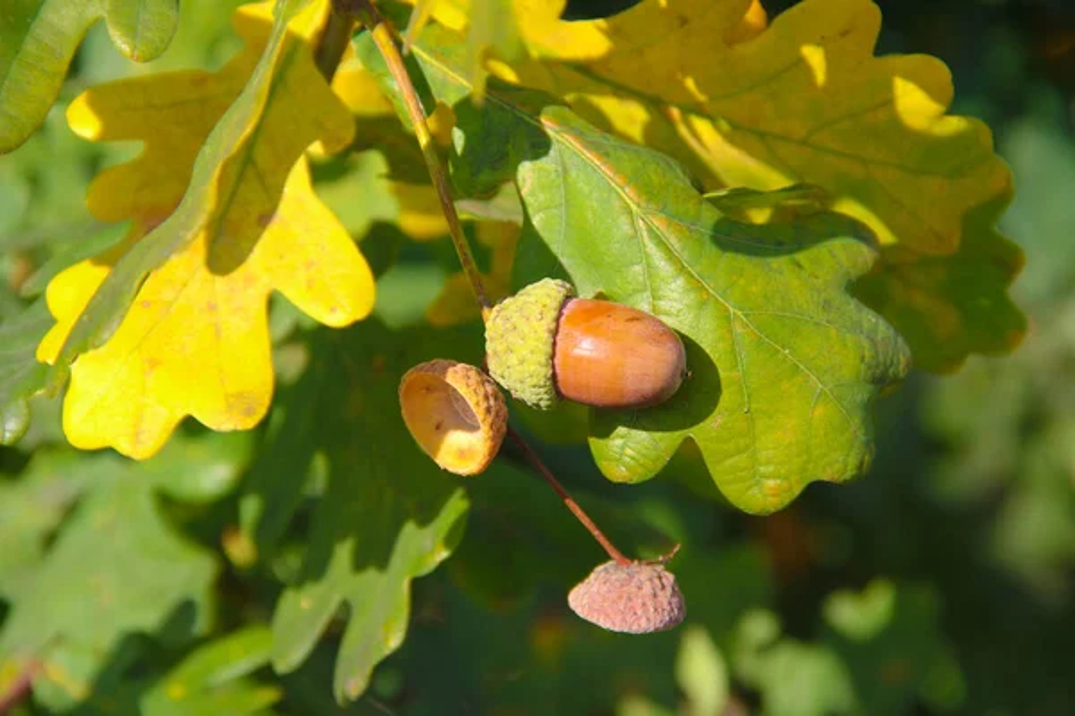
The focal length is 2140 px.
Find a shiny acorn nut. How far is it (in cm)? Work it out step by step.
Pixel: (581, 349)
Endpoints: (486, 332), (685, 369)
Span in the image = sqrt((685 - 486)**2 + (369 - 332)**2) = 202 px
Real span ~ 2.9 cm
Distance = focal length * real span / span in the image = 2140 * 2.9 / 202 = 30.7 cm
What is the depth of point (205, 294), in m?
0.336
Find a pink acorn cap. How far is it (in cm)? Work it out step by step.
Pixel: (629, 598)
Endpoints: (568, 595), (683, 604)
Span in the image = sqrt((683 - 568)**2 + (604 - 595)**2) = 115 px
Real span ~ 1.7 cm
Distance = focal length * real span / span in the image = 2140 * 1.7 / 115 = 31.6 cm
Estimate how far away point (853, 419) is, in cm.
31.8
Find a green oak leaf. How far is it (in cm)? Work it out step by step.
Pixel: (690, 280)
Endpoints: (362, 38), (868, 457)
Span in the image = sqrt((868 - 362)**2 + (457 - 38)**2) = 657 px
Real span ~ 9.9 cm
Distance = focal length * real span / span in the image = 2140 * 9.9 / 657 = 32.2 cm
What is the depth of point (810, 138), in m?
0.350
